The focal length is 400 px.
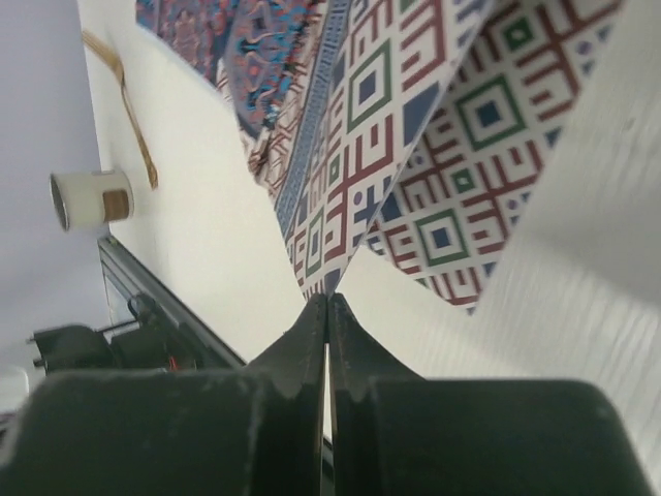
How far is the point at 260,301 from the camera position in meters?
0.35

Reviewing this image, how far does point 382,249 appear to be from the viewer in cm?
22.7

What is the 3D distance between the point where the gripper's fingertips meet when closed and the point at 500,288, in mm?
86

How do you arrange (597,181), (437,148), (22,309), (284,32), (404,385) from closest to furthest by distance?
(404,385) → (597,181) → (437,148) → (284,32) → (22,309)

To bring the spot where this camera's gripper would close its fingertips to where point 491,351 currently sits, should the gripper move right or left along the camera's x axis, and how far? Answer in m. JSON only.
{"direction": "right", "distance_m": 0.079}

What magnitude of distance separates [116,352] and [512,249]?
0.49 meters

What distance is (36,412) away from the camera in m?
0.03

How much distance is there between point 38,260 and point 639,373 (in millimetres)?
826

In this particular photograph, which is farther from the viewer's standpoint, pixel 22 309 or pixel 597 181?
pixel 22 309

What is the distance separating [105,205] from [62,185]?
5.3 cm

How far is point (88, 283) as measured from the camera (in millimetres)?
762

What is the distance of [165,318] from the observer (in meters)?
0.53

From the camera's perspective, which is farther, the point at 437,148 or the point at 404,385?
the point at 437,148

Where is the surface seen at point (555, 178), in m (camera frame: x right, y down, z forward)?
(0.088, -0.030, 0.158)

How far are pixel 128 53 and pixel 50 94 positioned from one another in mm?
267

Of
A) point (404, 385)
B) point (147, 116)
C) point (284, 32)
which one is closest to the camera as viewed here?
point (404, 385)

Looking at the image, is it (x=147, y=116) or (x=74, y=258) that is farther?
(x=74, y=258)

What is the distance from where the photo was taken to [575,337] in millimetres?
164

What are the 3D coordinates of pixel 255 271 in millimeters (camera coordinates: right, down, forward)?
(-65, 15, 345)

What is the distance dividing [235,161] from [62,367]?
0.32m

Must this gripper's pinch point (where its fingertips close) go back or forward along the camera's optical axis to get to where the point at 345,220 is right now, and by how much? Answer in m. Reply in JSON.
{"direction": "back", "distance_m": 0.019}

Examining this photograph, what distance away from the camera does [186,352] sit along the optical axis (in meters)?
0.49

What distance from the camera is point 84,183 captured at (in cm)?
51.9

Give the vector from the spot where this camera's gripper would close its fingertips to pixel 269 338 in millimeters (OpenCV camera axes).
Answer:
(-53, 57, 203)

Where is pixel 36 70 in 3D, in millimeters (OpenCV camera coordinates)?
(-444, -275, 601)

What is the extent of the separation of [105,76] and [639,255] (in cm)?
60.9

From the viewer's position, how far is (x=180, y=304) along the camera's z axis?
501 millimetres
